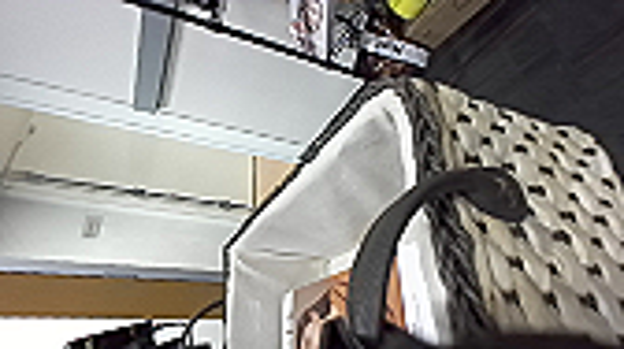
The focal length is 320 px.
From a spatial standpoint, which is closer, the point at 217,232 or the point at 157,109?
the point at 157,109

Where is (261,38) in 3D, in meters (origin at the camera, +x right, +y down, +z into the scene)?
(-0.134, -0.453, 1.057)

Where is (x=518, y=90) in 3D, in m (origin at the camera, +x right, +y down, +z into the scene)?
(0.723, -0.291, 1.083)

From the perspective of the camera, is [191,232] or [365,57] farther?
[191,232]

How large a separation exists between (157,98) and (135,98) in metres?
0.11

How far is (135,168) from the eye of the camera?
8.805ft

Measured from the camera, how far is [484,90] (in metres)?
1.20

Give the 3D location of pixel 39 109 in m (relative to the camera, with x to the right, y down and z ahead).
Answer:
(-1.400, -0.361, 1.707)

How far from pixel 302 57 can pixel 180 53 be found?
712 millimetres

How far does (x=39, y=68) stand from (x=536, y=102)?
6.769ft

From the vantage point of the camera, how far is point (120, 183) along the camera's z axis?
2796 millimetres

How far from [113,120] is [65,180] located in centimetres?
122.1

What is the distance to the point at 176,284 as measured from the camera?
1.38 m

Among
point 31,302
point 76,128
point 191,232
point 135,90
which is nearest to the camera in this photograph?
point 31,302

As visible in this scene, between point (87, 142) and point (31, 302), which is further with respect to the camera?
point (87, 142)

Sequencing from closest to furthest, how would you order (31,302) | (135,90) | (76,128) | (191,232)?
(31,302)
(135,90)
(76,128)
(191,232)

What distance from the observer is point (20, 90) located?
1.59 m

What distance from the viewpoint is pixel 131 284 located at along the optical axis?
4.287ft

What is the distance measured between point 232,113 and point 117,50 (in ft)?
2.08

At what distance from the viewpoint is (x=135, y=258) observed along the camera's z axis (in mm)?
2687

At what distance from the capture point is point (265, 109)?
6.130ft

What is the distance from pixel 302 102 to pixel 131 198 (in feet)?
6.08

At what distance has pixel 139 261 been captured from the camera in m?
2.70
